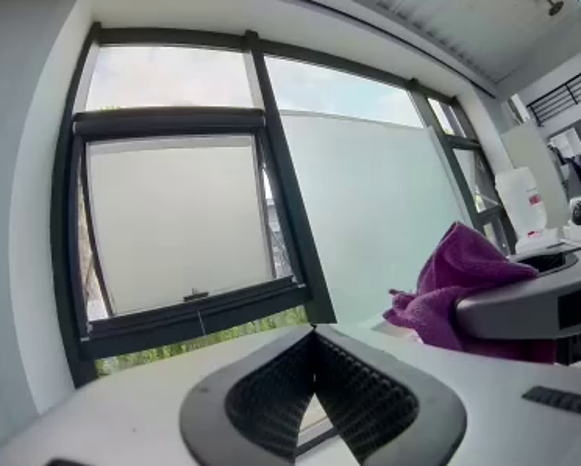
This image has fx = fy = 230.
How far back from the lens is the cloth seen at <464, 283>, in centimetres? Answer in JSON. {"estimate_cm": 12.2}
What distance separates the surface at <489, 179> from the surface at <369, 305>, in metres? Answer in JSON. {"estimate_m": 2.309}
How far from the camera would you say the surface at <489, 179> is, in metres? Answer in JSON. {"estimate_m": 2.136}
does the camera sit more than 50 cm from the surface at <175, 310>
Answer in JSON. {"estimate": true}
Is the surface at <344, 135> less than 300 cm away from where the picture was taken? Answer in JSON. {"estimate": true}
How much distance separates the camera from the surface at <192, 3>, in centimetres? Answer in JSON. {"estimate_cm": 86.5}
